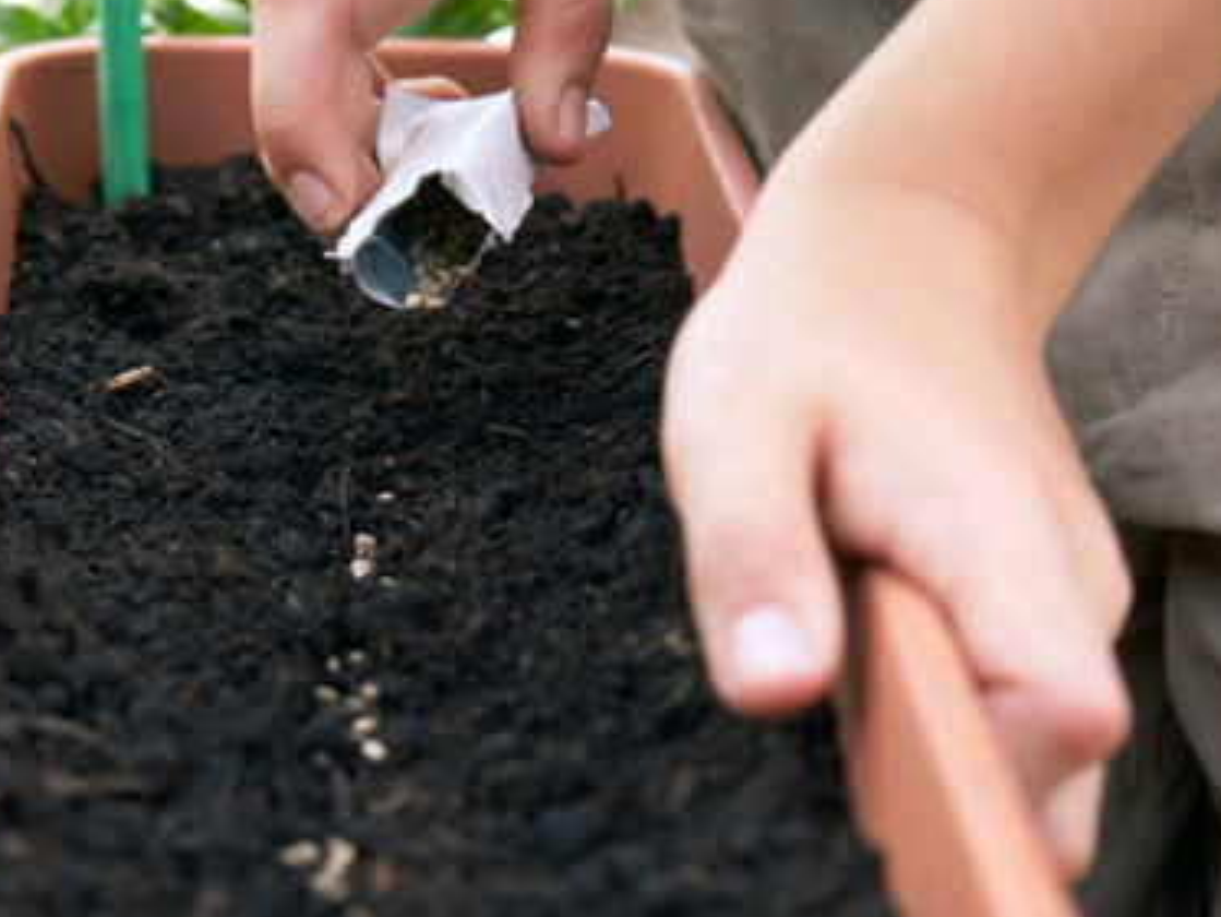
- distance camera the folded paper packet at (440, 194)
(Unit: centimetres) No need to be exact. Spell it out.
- seventy-five centimetres
